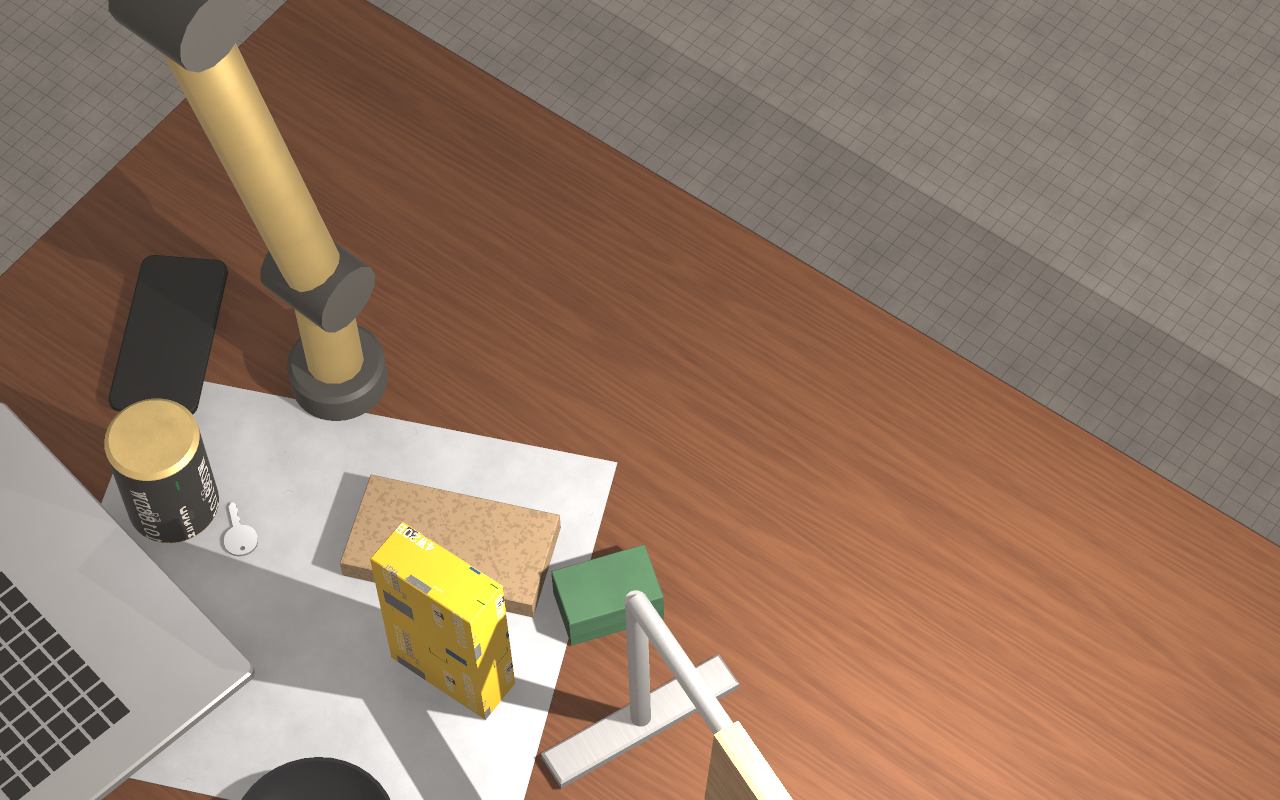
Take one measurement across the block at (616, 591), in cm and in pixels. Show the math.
Actual size ≈ 8.0 cm
Opposite edges: (559, 609), (657, 580)
Size in the image = √((657 − 559)² + (609 − 580)²) = 102 px
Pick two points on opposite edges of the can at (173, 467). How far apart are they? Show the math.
Actual size ≈ 7.2 cm
Opposite edges: (117, 484), (207, 457)
Size in the image = √((207 − 117)² + (484 − 457)²) = 94 px
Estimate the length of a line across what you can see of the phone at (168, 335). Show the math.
Actual size ≈ 7.5 cm
Opposite edges: (126, 326), (211, 345)
Size in the image = √((211 − 126)² + (345 − 326)²) = 87 px
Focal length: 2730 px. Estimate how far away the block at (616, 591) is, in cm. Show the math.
Depth = focal length × actual size / size in the image = 2730 × 8.0 / 102 = 214.1 cm
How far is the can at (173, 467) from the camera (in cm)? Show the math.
Depth = focal length × actual size / size in the image = 2730 × 7.2 / 94 = 209.1 cm
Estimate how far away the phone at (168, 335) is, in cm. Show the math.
Depth = focal length × actual size / size in the image = 2730 × 7.5 / 87 = 235.3 cm
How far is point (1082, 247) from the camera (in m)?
3.207
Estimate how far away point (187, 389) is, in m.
2.261
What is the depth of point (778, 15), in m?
3.396
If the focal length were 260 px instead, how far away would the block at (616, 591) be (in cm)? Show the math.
Depth = focal length × actual size / size in the image = 260 × 8.0 / 102 = 20.4 cm
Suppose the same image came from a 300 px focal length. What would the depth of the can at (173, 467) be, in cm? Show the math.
Depth = focal length × actual size / size in the image = 300 × 7.2 / 94 = 23.0 cm
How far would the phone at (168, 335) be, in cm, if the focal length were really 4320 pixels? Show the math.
Depth = focal length × actual size / size in the image = 4320 × 7.5 / 87 = 372.4 cm
